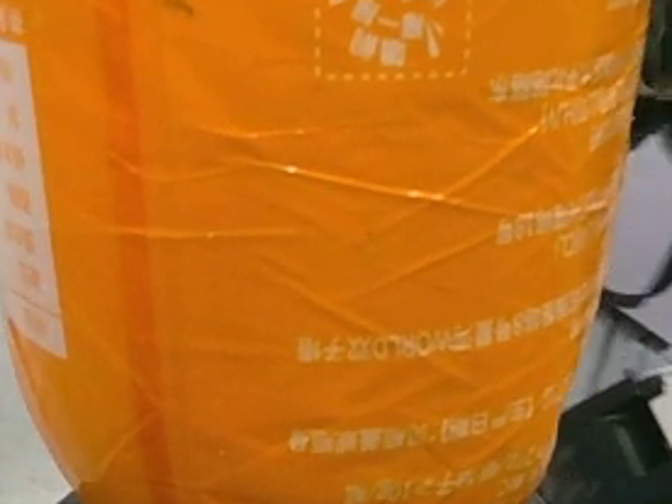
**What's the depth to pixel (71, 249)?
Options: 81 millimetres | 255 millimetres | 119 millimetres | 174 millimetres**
81 millimetres

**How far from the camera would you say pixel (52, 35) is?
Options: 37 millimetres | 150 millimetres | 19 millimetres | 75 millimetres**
75 millimetres

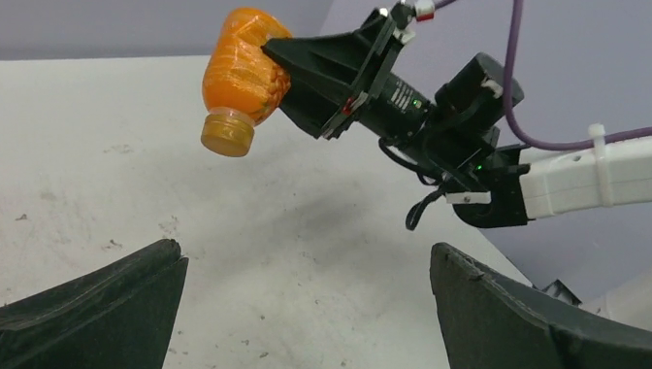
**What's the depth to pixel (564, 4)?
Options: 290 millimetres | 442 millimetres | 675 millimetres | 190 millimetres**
675 millimetres

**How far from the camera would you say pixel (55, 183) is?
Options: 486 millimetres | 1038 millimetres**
486 millimetres

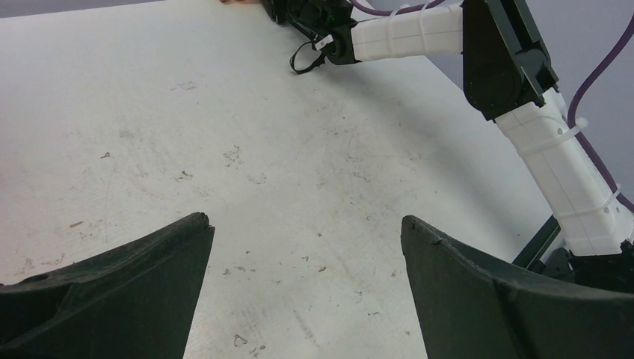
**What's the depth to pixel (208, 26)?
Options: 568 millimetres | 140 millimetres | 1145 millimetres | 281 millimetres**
568 millimetres

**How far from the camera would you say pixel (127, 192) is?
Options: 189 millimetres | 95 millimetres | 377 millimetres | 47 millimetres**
377 millimetres

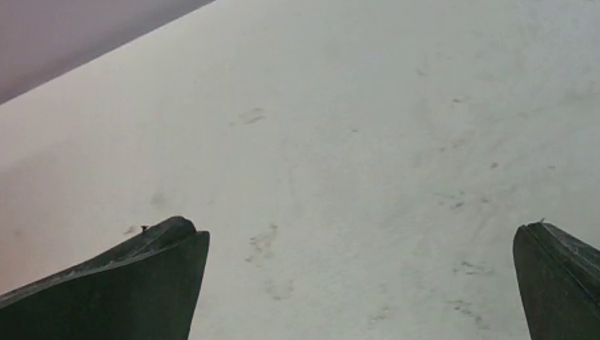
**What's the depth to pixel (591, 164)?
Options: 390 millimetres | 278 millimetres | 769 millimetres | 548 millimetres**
390 millimetres

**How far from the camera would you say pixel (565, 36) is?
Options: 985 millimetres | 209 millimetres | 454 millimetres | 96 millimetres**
454 millimetres

